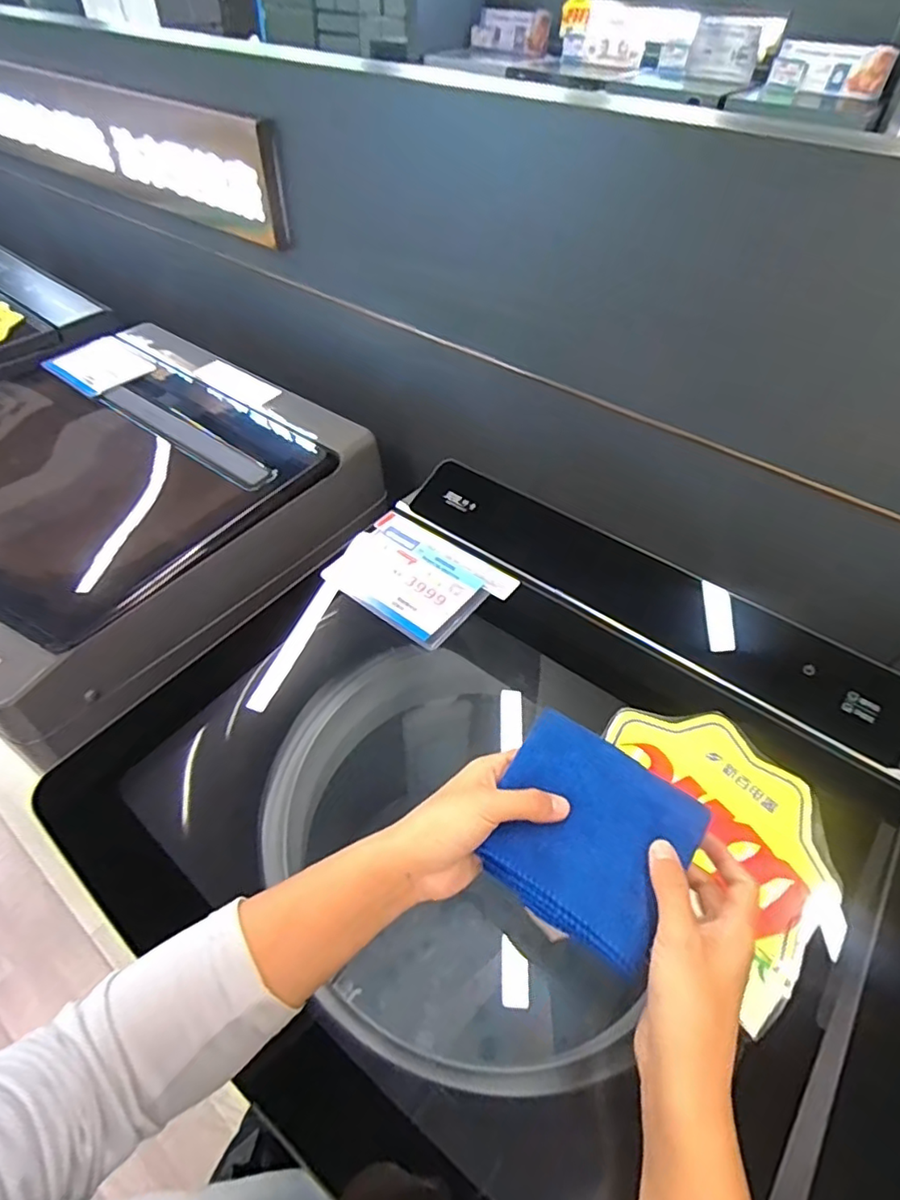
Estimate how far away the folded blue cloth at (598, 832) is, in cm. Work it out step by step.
Edges: (514, 755), (688, 868)
Physical span ≈ 13.4 cm
Apparent span = √((688 - 514)² + (868 - 755)²) = 207 px
Focal length ≈ 590 px
Depth = focal length × physical span / apparent span = 590 × 13.4 / 207 = 38.2 cm
